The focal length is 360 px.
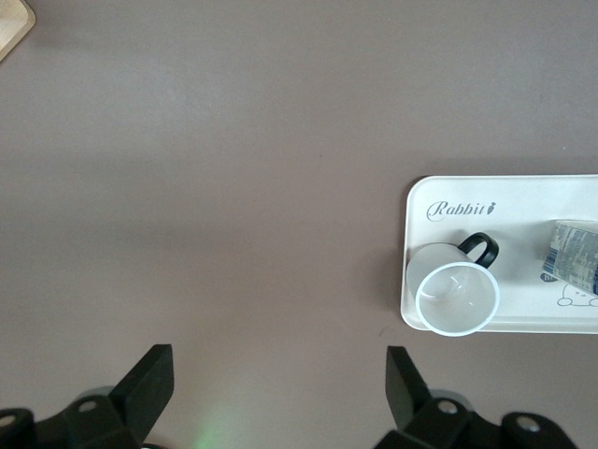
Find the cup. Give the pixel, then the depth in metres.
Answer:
(454, 296), 0.500 metres

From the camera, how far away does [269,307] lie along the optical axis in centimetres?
53.8

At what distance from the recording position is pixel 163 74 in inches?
18.20

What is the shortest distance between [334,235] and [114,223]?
0.32m

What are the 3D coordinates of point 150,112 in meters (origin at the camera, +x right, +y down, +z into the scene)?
(-0.200, -0.153, 0.476)

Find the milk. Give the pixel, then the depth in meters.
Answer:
[573, 255], 0.418 meters

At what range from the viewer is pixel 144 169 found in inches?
19.61

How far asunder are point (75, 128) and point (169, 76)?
0.15m

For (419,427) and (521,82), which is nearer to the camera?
(419,427)

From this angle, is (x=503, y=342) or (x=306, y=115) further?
(x=503, y=342)

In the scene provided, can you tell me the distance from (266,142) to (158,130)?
147 millimetres

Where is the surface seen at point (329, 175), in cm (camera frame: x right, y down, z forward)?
(3.6, -7.0, 47.8)

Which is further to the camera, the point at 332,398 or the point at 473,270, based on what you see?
the point at 332,398

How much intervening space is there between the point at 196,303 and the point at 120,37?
0.37 m

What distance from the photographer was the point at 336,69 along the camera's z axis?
44.3 centimetres

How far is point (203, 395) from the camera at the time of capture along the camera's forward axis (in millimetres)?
592

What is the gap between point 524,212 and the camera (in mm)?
467

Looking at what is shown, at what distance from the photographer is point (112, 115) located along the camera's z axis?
48.2 cm

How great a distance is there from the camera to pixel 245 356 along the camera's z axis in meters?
0.56
